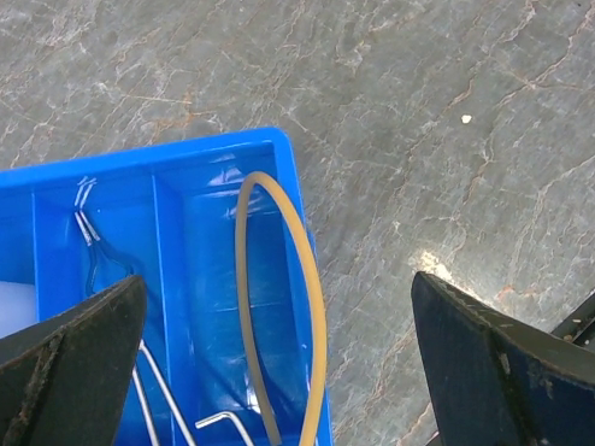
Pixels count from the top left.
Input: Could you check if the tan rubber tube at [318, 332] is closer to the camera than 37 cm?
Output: yep
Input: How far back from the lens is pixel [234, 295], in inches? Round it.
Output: 13
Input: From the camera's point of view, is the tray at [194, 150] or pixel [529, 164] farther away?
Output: pixel [529, 164]
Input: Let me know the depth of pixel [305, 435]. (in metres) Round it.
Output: 0.24
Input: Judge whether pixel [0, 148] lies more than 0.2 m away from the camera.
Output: yep
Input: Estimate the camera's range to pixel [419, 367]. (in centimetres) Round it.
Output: 33
